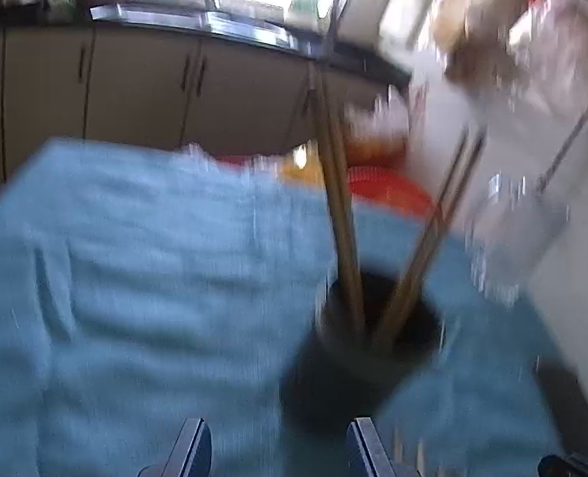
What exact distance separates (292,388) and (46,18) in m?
1.558

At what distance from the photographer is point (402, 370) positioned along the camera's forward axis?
0.743 feet

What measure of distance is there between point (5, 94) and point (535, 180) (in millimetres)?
1661

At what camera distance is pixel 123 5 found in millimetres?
1510

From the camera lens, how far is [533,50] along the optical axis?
0.607m

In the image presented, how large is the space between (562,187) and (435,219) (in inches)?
22.56

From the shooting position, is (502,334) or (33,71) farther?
(33,71)

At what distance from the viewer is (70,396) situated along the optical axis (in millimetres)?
229

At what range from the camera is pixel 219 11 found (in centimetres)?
160.2

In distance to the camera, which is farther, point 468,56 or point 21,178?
point 468,56

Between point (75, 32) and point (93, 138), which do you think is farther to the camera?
point (93, 138)

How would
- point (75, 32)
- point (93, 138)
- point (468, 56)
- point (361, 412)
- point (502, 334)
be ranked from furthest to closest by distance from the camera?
point (93, 138), point (75, 32), point (468, 56), point (502, 334), point (361, 412)

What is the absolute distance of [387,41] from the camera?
163.7cm

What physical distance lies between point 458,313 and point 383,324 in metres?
0.234

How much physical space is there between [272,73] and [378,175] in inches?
23.33

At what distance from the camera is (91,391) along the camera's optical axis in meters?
0.239

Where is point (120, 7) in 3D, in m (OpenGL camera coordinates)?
(-0.703, 1.019, -1.483)

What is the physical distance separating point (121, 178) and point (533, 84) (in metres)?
0.683

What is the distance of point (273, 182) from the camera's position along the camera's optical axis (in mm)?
566

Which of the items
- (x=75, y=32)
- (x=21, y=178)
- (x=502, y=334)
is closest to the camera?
(x=21, y=178)

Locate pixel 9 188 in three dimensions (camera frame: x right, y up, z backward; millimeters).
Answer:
(-312, 71, -390)

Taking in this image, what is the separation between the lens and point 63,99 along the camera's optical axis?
1297mm

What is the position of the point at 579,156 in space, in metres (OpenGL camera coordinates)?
(0.512, 0.176, -0.627)
